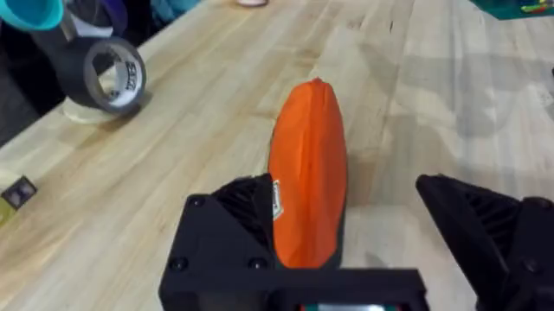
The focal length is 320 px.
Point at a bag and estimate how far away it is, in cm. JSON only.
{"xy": [308, 194], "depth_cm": 24.8}
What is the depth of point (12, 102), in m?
1.087
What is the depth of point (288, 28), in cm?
62.8
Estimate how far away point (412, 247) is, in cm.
31.4
